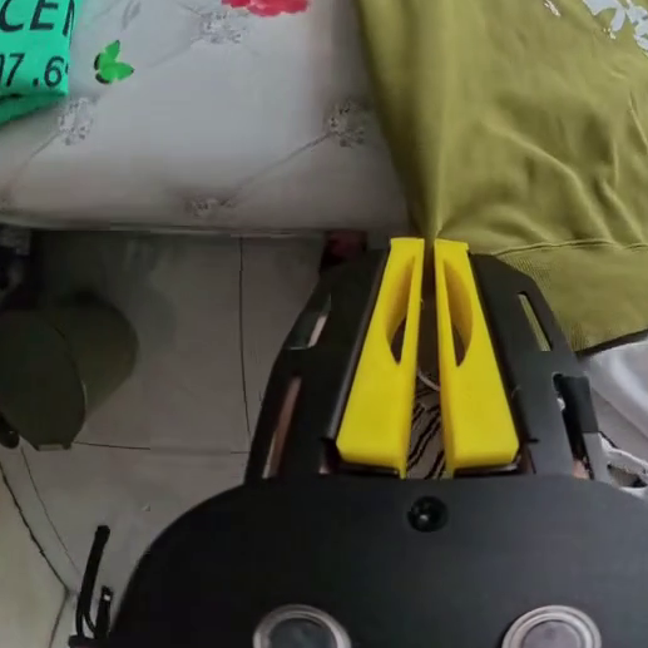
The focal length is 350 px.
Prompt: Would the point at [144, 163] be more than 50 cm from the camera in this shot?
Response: nope

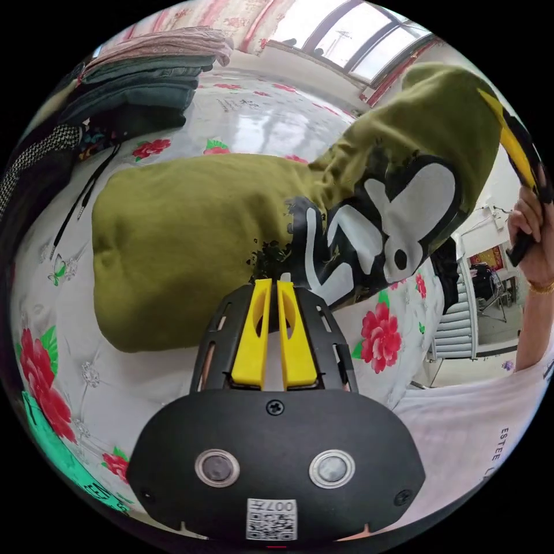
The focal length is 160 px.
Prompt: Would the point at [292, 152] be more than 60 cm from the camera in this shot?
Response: nope

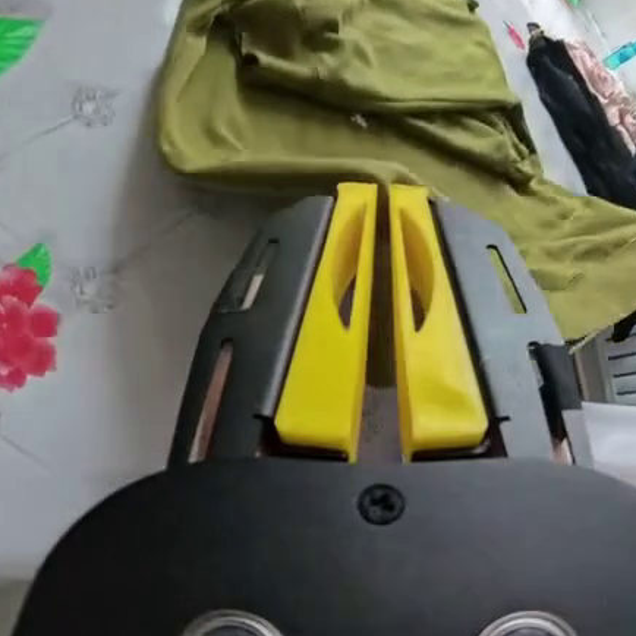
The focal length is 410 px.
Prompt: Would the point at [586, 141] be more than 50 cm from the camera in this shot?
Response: yep

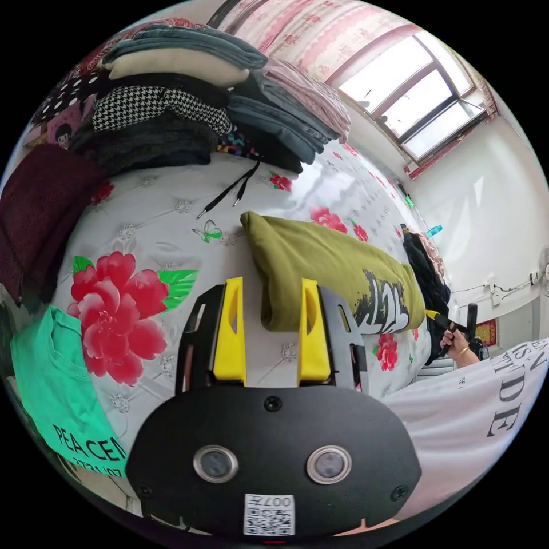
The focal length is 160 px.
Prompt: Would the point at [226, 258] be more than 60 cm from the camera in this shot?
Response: nope

